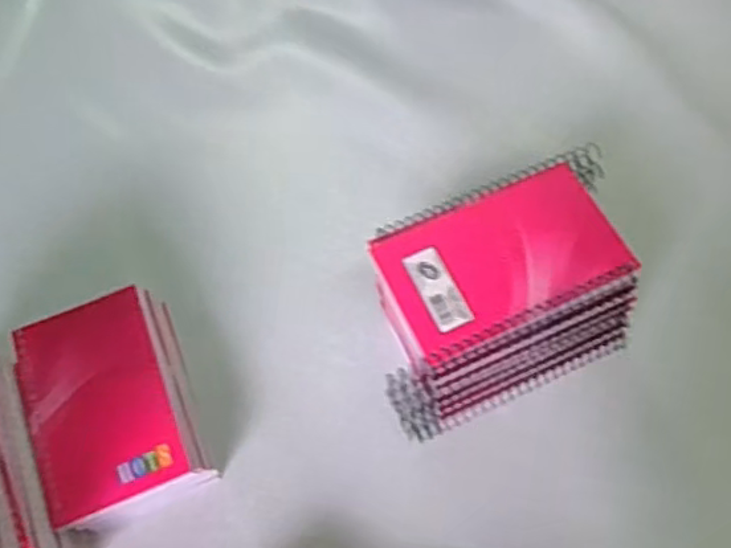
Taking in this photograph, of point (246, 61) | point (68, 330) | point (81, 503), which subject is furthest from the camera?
point (246, 61)

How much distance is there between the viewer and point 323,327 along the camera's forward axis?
1.642 feet

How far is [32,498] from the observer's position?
15.97 inches

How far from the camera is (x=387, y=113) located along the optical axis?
58.3cm

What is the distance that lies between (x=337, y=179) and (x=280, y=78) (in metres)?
0.105

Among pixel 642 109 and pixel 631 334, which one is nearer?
pixel 631 334

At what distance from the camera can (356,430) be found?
0.463 m

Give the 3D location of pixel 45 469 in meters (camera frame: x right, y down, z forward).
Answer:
(-0.181, 0.111, 0.428)

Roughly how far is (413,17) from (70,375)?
1.253 ft

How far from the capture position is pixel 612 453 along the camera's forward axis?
44.4cm

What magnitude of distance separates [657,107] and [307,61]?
0.271 metres

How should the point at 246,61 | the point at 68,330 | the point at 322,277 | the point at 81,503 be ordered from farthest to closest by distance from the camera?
the point at 246,61
the point at 322,277
the point at 68,330
the point at 81,503

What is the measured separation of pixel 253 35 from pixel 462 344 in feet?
1.153

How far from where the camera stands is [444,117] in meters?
0.573

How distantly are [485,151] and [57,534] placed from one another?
0.375m

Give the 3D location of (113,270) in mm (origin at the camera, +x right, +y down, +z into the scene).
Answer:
(-178, -2, 536)

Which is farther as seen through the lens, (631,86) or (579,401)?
(631,86)

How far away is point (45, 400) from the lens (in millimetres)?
449

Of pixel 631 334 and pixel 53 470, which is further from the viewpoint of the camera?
pixel 631 334

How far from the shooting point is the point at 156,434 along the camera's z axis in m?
0.428

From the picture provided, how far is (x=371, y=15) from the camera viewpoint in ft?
2.039

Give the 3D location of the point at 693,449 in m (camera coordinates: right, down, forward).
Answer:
(0.200, 0.107, 0.444)

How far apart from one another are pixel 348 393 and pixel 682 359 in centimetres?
21.3
